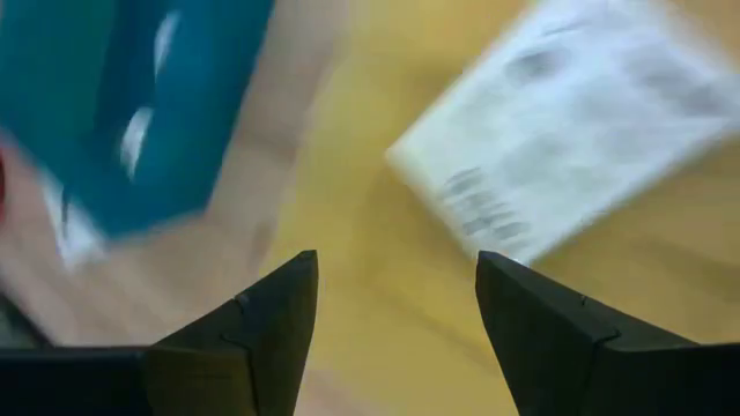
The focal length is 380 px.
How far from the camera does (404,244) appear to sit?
0.721 feet

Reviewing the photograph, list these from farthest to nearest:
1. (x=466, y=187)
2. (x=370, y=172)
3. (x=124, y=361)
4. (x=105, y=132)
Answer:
(x=105, y=132), (x=370, y=172), (x=466, y=187), (x=124, y=361)

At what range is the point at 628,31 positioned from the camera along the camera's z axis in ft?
0.508

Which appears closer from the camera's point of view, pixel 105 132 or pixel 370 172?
pixel 370 172

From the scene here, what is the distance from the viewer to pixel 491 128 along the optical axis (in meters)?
0.186

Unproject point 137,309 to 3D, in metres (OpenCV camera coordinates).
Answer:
(-0.230, 0.100, 0.369)

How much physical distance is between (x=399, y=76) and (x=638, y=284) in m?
0.154

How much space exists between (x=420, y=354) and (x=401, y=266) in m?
0.054

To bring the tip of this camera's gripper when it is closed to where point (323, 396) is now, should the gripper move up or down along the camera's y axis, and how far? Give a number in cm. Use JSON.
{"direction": "down", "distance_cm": 11.5}

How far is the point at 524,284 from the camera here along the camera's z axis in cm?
8.2

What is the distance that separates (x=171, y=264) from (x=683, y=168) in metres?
0.359

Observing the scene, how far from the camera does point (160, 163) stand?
9.83 inches

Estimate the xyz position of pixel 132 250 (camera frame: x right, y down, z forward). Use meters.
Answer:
(-0.228, 0.041, 0.359)

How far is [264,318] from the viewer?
0.067m

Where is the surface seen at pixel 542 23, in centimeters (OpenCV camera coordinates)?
(7.9, -8.4, 17.0)

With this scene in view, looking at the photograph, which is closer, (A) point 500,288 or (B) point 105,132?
(A) point 500,288

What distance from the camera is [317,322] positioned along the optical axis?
259 mm

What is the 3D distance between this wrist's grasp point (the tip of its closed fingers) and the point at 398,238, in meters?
0.112

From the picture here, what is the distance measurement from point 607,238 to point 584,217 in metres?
0.014

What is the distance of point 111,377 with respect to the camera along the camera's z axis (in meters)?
0.035

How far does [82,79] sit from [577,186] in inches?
15.60

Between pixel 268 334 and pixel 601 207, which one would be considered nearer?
pixel 268 334

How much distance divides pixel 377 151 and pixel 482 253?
0.128 meters

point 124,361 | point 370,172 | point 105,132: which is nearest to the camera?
point 124,361

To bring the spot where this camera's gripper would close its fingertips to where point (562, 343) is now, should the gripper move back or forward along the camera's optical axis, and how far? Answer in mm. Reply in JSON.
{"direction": "back", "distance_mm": 41}

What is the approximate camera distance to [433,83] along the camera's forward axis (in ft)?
0.657

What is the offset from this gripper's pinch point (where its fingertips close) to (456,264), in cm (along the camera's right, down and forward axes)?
(3.7, 1.2, 9.6)
